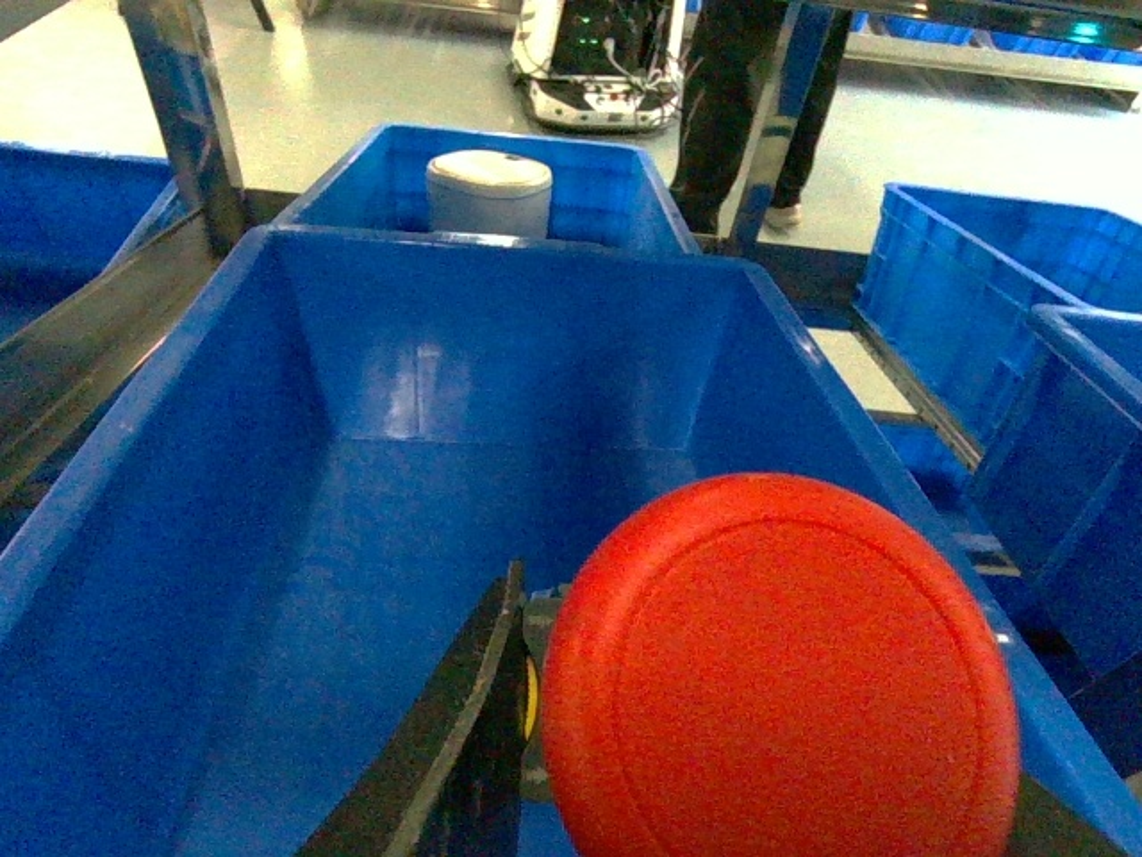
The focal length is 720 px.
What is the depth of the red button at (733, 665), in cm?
6.3
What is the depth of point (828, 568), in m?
0.063
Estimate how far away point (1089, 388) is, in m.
0.497
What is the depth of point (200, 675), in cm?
36.8
